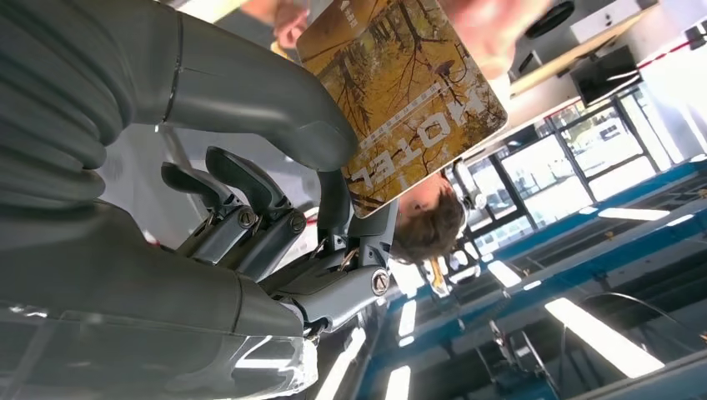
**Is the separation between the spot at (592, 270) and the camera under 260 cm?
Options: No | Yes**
No

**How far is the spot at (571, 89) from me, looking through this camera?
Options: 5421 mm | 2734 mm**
2734 mm

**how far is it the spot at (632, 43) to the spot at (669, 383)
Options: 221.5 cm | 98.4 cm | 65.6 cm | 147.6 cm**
221.5 cm

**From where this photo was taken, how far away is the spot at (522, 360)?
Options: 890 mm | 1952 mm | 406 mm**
1952 mm

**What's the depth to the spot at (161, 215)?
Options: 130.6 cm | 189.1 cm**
130.6 cm

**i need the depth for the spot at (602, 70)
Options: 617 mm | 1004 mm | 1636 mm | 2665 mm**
2665 mm

